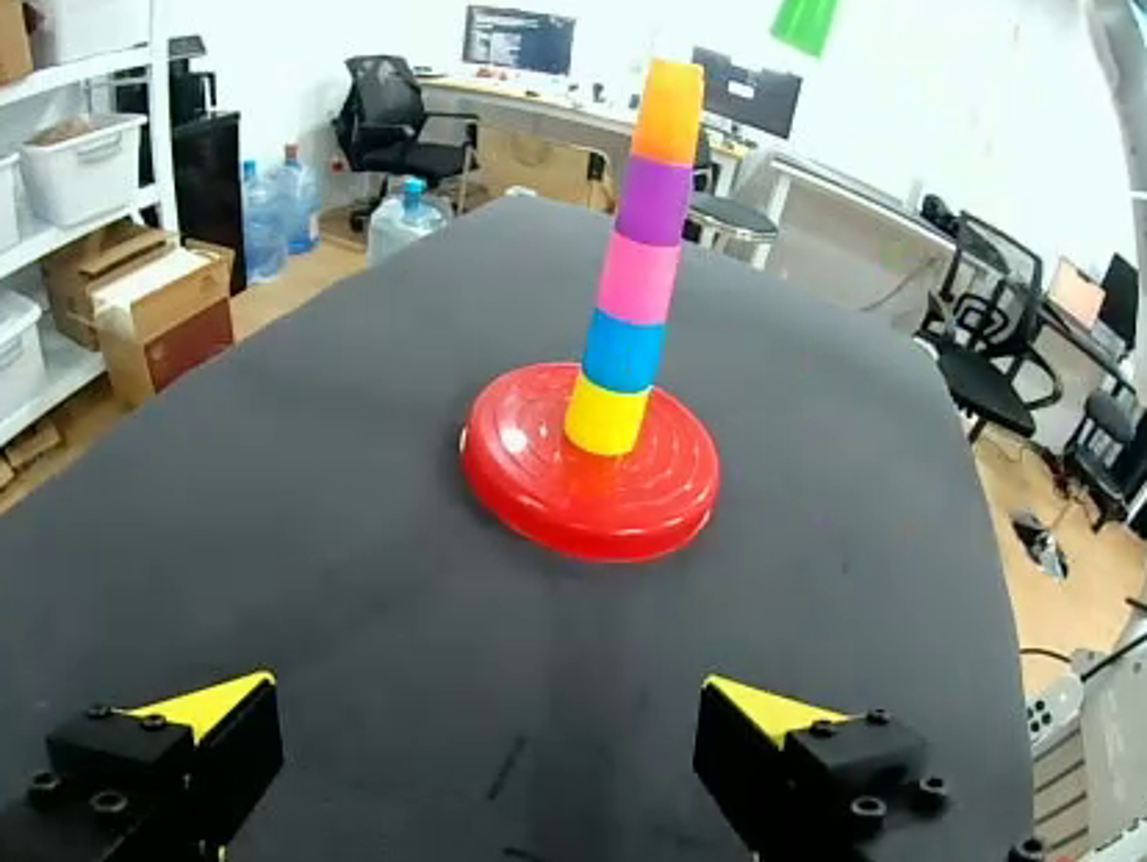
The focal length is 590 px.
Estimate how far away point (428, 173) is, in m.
2.25
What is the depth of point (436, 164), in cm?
227.4
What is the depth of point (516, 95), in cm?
219.9
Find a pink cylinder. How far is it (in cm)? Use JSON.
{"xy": [638, 281], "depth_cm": 29.6}
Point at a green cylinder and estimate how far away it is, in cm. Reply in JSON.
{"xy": [810, 26], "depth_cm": 173.8}
